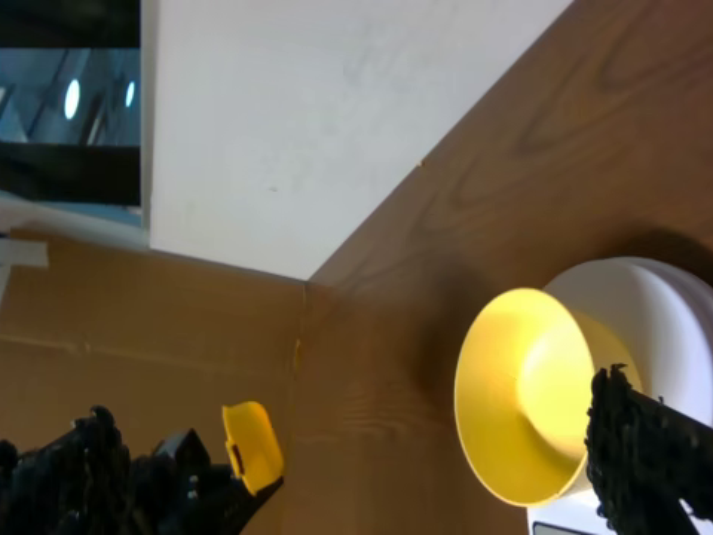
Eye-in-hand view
Q: To centre the bowl seen at (536, 348) in a zoomed-in view, which direction should the view window pan, left or right?
A: right
Q: Which way should the camera pan to bring the scale seen at (675, 321) to the middle of the frame: right or left?
A: right
